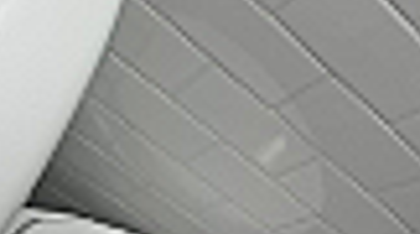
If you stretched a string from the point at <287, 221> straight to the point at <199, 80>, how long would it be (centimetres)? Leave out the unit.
22.8
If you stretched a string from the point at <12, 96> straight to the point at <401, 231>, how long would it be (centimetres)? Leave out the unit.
47.1
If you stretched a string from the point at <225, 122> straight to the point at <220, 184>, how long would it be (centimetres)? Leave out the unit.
10.7
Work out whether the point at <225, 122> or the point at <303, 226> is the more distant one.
point at <303, 226>
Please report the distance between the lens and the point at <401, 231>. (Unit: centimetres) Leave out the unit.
53.3
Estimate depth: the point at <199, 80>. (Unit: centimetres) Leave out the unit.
48.0
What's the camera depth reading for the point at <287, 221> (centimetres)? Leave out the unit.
58.8
